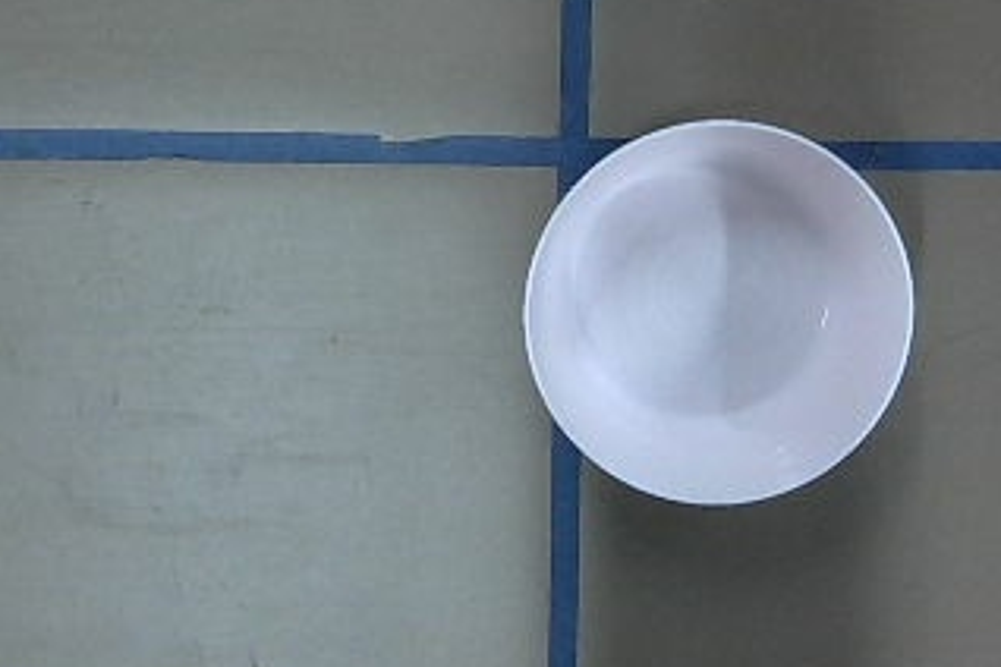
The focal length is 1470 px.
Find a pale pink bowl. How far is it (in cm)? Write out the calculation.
Position in the image: (722, 313)
Edge pixels: (524, 313), (914, 313)
Span in pixels = 914 − 524 = 390 px
True span ≈ 12.1 cm
Distance from the camera = focal length × true span / span in pixels = 1470 × 12.1 / 390 = 45.6 cm
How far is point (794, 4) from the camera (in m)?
0.477
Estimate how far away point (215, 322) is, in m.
0.488
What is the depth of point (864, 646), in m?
0.505
